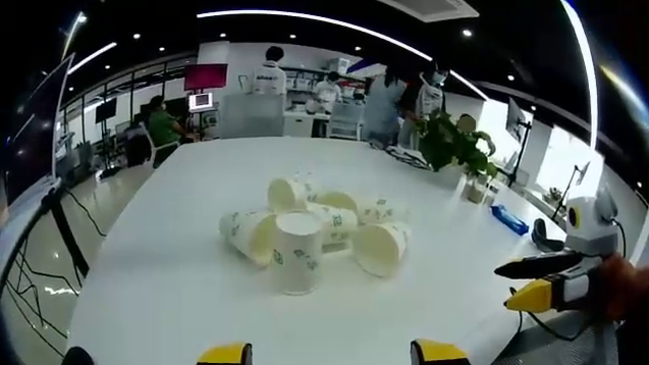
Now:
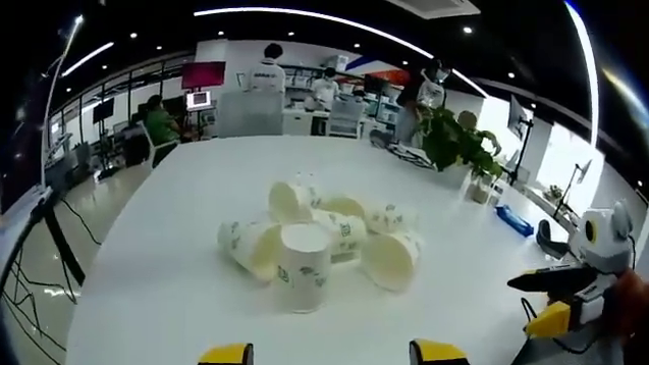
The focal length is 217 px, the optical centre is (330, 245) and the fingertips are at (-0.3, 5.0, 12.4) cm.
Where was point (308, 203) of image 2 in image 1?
[304, 198]
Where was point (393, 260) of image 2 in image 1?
[382, 248]
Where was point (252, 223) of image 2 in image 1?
[250, 213]
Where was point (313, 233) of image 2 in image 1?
[306, 220]
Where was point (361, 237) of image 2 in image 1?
[352, 227]
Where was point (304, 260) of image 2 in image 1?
[296, 243]
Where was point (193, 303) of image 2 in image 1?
[194, 286]
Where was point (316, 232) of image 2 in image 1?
[309, 219]
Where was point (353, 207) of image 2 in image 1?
[346, 201]
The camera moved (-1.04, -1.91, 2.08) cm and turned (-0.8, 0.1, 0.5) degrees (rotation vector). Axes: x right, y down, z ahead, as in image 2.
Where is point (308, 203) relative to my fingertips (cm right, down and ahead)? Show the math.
Match in image 1: (304, 198)
Lens distortion: small
With the camera's turn undone = (304, 198) rotated by (0.8, -0.1, -0.5) degrees = (303, 195)
Disparity in y = 195 - 203 = -8 px, too small to triangulate
Depth ~ 34.4 cm
Right of the camera ~ -3.6 cm
Down from the camera ~ -6.8 cm
Offset = (right, down, depth) - fingertips = (-3.6, -6.8, 34.4) - (-0.3, 5.0, 12.4) = (-3.3, -11.8, 22.0) cm
Between the fingers? no
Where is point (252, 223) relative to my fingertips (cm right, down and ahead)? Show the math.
Match in image 1: (250, 213)
Lens distortion: too large to triangulate
Depth ~ 25.0 cm
Right of the camera ~ -9.5 cm
Down from the camera ~ -2.7 cm
Offset = (right, down, depth) - fingertips = (-9.5, -2.7, 25.0) - (-0.3, 5.0, 12.4) = (-9.2, -7.7, 12.6) cm
Between the fingers? no
